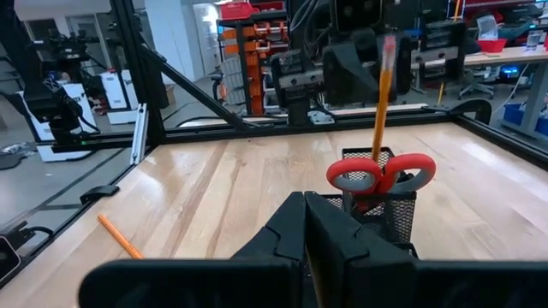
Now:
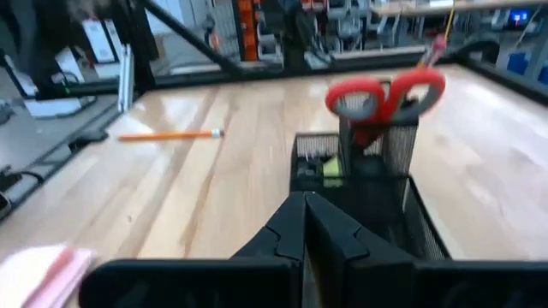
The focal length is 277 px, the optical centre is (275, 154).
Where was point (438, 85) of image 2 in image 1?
[430, 167]
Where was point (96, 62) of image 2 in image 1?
[109, 109]
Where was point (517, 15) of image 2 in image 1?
[508, 70]
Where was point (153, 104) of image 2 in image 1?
[163, 158]
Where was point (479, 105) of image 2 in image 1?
[477, 165]
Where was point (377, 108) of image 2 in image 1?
[375, 182]
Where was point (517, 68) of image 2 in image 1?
[513, 119]
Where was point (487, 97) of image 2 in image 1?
[484, 156]
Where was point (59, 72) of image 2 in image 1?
[78, 126]
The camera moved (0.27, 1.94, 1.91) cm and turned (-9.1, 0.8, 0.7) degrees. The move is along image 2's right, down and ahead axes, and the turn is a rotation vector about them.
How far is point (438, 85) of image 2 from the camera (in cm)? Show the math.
In image 1: (430, 167)
Lens distortion: small
Corrected for the turn = (430, 167) rotated by (9.1, -0.8, -0.7) degrees = (426, 121)
Shift in y = 121 − 85 = 36 px
Pixels from centre = 121 − 154 = -33 px
Depth = (focal length × move down − pixels from centre × move ahead) ÷ shift = (277 × 1.94 − (-33) × 1.91) ÷ 36 = (537.38 − (-63.03)) ÷ 36 = 600.41 ÷ 36 = 16.7 cm
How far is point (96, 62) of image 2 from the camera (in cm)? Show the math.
In image 1: (109, 109)
Lens distortion: small
Corrected for the turn = (109, 109) rotated by (9.1, -0.8, -0.7) degrees = (96, 64)
Shift in y = 64 − 62 = 2 px, too small to triangulate
Depth ≈ 345.8 cm
